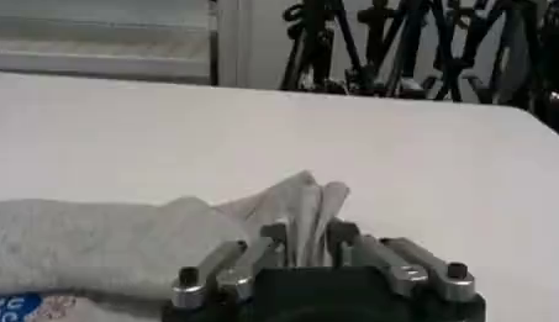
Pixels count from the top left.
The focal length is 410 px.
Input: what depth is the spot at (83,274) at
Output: approximately 24 cm
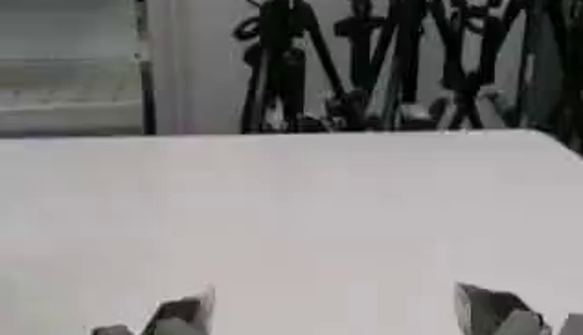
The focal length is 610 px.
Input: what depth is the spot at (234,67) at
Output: approximately 160 cm
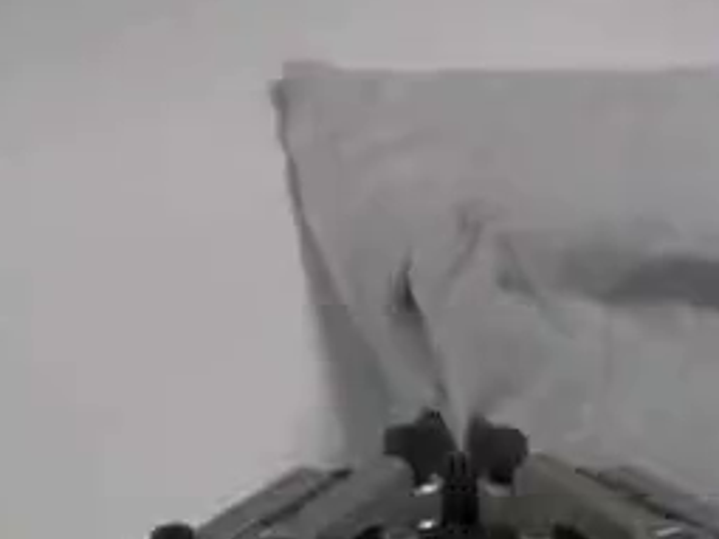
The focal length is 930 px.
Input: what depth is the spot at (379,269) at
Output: approximately 32 cm
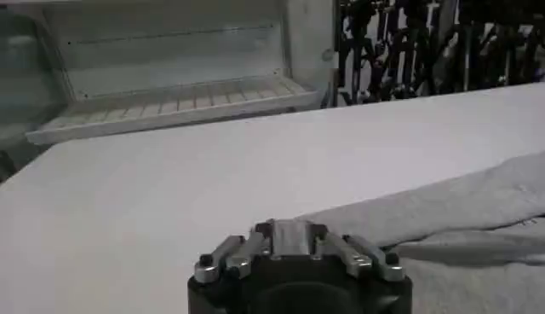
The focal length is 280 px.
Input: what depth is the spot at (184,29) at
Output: approximately 114 cm
